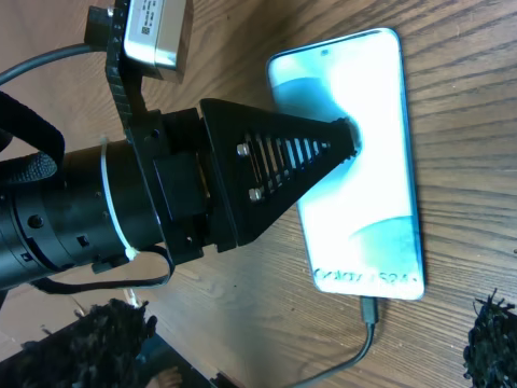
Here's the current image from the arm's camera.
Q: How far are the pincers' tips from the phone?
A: 144 millimeters
